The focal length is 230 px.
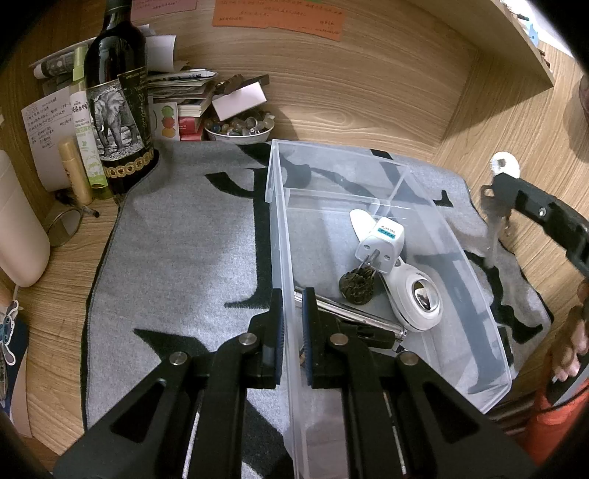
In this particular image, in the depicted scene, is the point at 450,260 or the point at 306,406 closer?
the point at 306,406

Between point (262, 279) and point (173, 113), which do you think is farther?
point (173, 113)

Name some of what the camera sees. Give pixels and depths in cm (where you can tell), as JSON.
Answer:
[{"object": "white plug adapter", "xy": [383, 240], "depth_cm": 16.8}, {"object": "keys", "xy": [493, 228]}, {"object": "metal cylinder", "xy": [353, 315], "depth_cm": 16.6}, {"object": "dark knobbly ball", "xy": [355, 286], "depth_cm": 18.4}, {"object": "grey mat", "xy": [184, 240], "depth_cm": 20.2}, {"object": "dark wine bottle", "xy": [118, 107]}]

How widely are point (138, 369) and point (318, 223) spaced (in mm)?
224

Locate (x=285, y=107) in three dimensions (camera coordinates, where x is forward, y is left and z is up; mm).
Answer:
(355, 15, 232)

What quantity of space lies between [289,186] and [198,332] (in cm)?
17.2

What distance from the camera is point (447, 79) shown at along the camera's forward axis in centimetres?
31.2

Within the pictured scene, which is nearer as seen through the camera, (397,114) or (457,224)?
(457,224)

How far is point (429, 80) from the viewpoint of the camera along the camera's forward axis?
319mm

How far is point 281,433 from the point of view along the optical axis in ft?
0.37

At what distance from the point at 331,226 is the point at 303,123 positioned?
243mm

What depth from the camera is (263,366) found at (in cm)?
6.8

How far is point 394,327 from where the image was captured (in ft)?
0.53

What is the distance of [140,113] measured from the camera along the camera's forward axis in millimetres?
164

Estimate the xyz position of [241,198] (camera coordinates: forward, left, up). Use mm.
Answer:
(254, 60, 47)

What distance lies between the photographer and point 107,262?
16.6cm

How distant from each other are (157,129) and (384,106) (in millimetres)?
404

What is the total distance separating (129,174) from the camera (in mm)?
193
